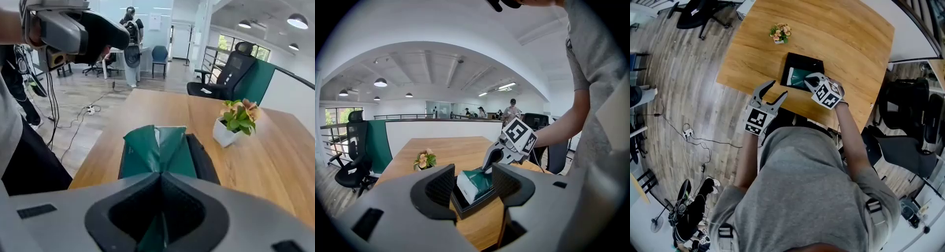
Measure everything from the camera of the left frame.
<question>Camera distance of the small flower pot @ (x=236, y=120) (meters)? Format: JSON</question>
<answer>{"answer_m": 0.25}</answer>
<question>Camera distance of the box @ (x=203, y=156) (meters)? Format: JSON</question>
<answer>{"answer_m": 0.19}</answer>
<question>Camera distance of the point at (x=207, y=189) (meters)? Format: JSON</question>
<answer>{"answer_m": 0.08}</answer>
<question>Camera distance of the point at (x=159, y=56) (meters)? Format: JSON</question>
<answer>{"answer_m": 2.90}</answer>
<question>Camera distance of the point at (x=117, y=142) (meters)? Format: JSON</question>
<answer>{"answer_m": 0.32}</answer>
